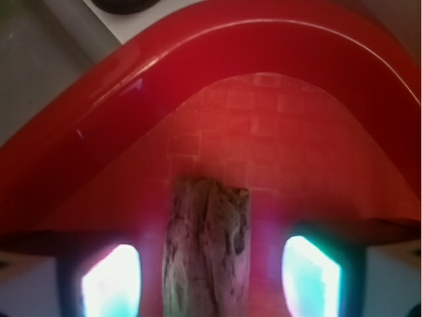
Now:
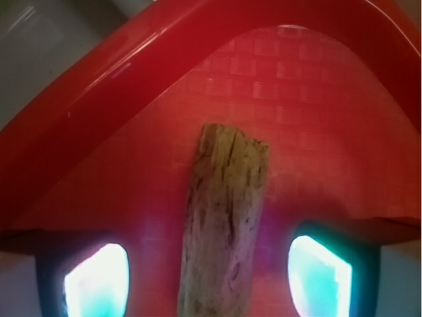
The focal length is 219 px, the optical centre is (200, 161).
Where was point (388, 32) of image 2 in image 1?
[383, 80]
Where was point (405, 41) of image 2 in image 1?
[402, 90]
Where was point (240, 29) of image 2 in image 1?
[211, 78]
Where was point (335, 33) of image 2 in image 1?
[320, 80]
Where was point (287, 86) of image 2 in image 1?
[262, 142]
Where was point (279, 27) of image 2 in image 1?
[256, 74]
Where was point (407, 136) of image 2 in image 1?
[400, 195]
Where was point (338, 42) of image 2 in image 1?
[324, 90]
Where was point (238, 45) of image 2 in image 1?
[209, 95]
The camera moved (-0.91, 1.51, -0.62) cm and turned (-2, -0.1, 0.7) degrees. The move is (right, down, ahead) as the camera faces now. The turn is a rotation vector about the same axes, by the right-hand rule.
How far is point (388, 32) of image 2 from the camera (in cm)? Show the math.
Match in image 1: (383, 80)
Lens distortion: too large to triangulate
Depth by eye: about 5.7 cm
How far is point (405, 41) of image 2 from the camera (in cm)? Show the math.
Match in image 1: (402, 90)
Lens distortion: too large to triangulate
Depth by eye: about 5.6 cm
